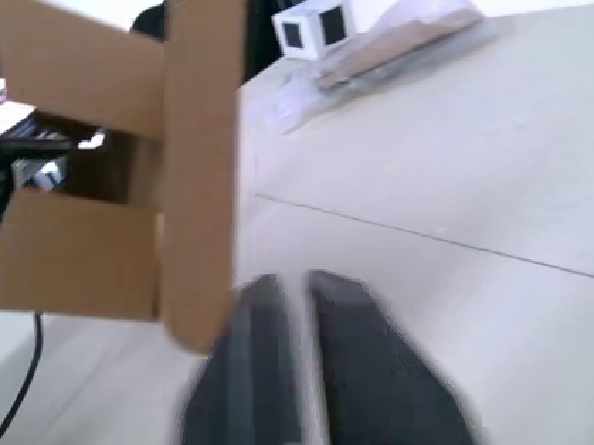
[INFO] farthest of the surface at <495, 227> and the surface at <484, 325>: surface at <495, 227>
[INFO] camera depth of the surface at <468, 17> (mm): 706
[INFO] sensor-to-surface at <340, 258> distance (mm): 433
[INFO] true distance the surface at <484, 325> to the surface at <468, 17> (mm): 496
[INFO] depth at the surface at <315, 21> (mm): 870
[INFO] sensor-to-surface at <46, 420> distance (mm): 405
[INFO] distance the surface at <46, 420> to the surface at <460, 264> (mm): 326
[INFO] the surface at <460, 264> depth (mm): 378
